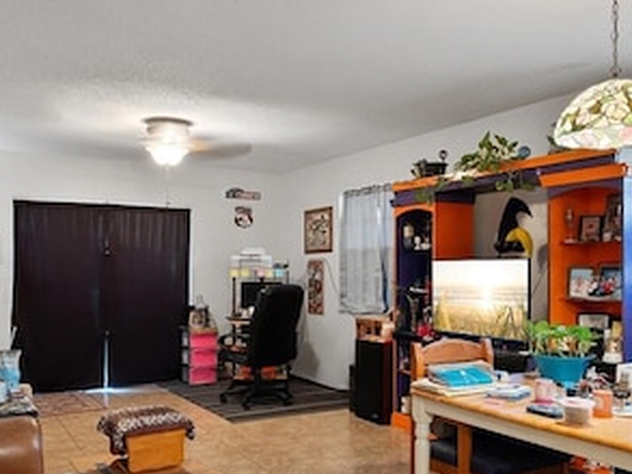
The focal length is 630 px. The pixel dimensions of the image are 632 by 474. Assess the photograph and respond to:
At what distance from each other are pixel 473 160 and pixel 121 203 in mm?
4319

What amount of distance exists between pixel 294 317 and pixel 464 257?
69.9 inches

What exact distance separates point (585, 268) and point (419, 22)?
197 centimetres

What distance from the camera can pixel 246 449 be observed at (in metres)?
4.45

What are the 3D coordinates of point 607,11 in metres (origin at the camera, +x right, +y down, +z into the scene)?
(1.37, -1.05, 3.03)

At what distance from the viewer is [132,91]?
14.3ft

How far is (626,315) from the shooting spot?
3494 mm

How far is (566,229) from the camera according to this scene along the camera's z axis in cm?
410

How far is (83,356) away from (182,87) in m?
3.77

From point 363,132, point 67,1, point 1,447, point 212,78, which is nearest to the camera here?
point 1,447

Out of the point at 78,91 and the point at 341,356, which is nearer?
the point at 78,91

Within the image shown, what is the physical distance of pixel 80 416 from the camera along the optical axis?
217 inches

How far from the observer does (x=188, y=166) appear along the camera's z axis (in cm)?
729

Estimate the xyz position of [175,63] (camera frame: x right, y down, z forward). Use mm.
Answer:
(-820, -1007, 3799)

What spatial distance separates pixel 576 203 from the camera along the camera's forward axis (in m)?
4.15

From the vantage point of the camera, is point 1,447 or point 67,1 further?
point 67,1

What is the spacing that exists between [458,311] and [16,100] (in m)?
3.57

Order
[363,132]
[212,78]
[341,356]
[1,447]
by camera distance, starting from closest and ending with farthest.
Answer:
[1,447], [212,78], [363,132], [341,356]

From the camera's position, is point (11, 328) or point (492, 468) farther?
point (11, 328)

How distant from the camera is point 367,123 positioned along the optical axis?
17.5 feet

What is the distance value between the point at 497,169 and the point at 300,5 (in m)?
1.79

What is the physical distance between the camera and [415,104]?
15.5ft

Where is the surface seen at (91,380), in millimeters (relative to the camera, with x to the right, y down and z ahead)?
(-2448, 1583, 6801)
